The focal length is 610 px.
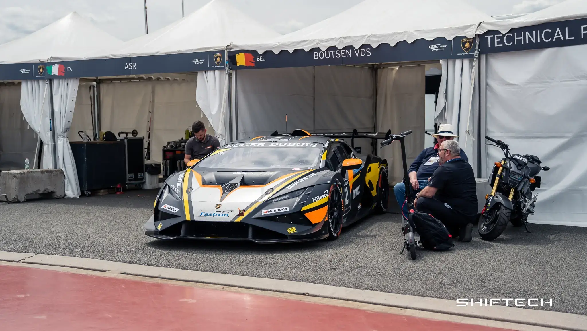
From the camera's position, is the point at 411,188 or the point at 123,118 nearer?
the point at 411,188

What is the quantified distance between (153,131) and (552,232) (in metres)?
12.4

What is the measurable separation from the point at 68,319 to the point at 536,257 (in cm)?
474

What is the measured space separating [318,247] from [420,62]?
27.8 ft

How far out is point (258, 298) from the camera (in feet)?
16.7

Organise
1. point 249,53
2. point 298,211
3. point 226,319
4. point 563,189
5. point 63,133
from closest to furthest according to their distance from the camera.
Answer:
point 226,319, point 298,211, point 563,189, point 249,53, point 63,133

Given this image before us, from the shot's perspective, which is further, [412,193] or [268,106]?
[268,106]

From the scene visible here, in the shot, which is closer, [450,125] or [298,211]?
[298,211]

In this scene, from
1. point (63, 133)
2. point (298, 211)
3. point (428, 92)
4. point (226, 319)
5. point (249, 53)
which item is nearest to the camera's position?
point (226, 319)

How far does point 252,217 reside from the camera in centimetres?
671

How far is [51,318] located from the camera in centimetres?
457

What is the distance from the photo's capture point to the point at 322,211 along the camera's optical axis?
7031mm

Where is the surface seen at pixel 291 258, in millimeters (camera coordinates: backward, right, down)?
(-6535, -26, 999)

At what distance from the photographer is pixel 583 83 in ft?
27.3

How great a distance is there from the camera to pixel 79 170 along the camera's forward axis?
12828 millimetres

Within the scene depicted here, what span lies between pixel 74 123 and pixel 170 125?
2901 mm

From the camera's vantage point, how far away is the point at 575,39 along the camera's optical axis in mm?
8172

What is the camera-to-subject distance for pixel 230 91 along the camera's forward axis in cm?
1082

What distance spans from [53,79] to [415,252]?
364 inches

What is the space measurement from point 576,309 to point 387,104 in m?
10.9

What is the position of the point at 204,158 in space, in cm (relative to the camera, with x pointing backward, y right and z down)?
(-840, -123, -10)

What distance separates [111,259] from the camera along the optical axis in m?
6.68

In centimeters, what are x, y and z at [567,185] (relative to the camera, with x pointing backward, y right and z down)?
(-851, 385, 27)
